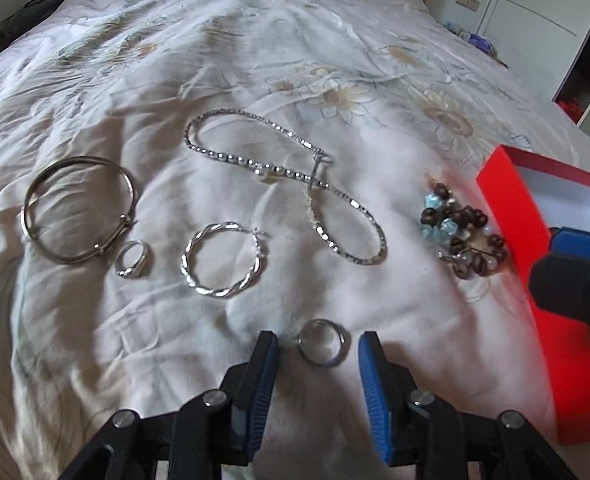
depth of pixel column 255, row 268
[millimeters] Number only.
139

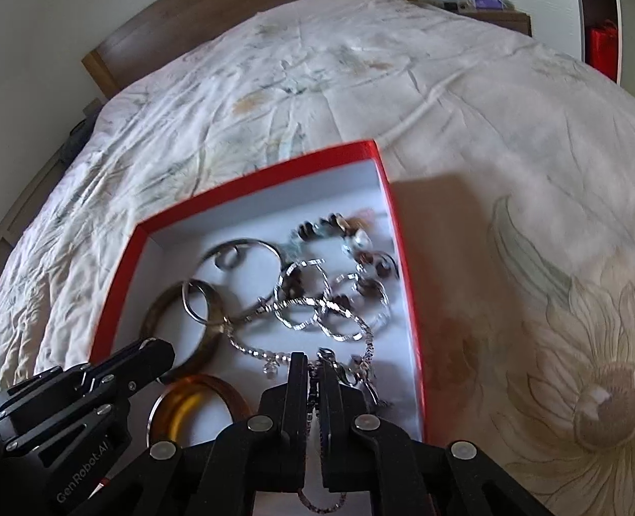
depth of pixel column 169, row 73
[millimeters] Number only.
1043

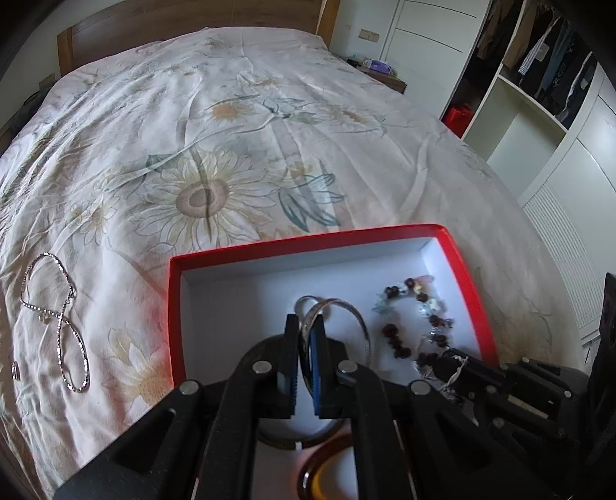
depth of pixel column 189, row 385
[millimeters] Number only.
66

